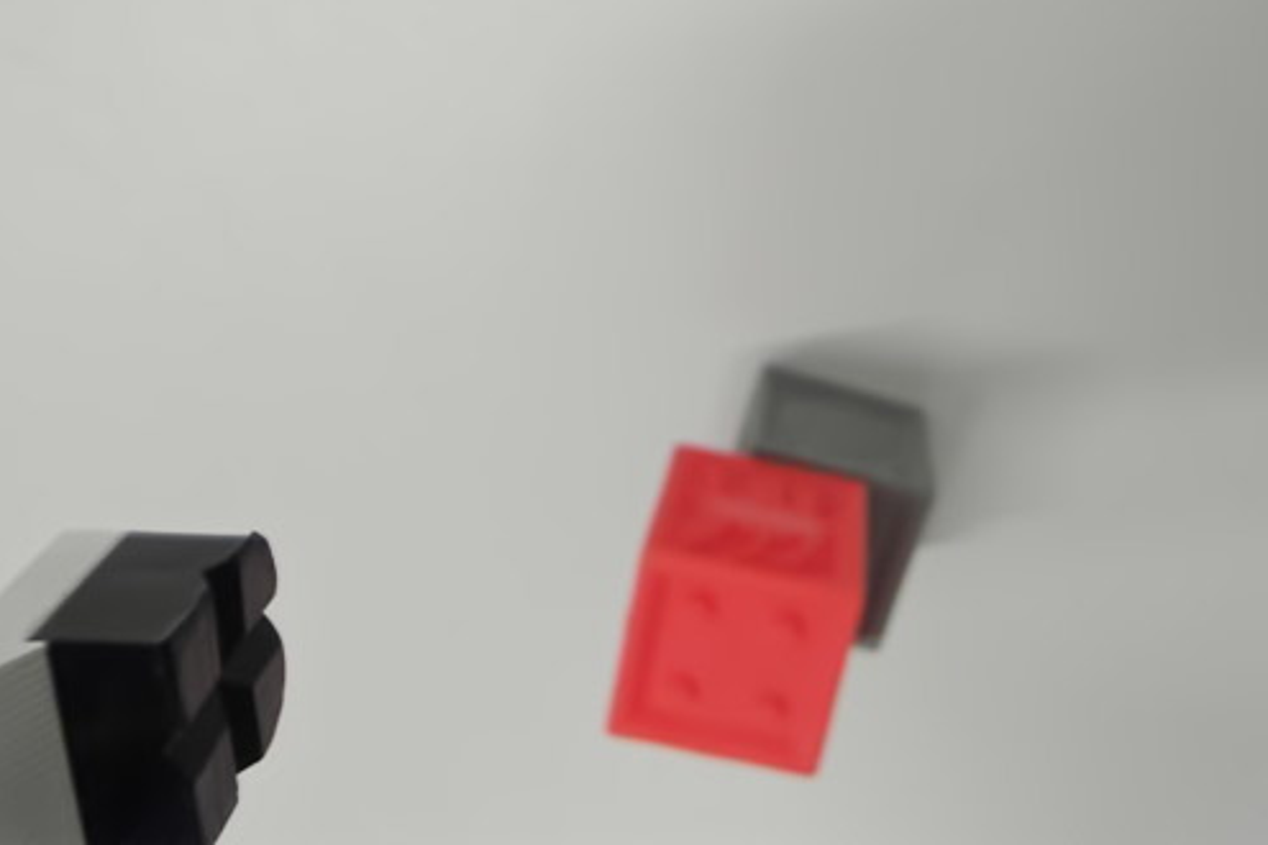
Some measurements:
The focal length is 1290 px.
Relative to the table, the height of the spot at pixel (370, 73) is 0.0 centimeters.
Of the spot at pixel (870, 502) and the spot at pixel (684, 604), the spot at pixel (870, 502) is lower.
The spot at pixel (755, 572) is 10.4 centimeters above the table.
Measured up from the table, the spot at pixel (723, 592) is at 10.3 centimeters.
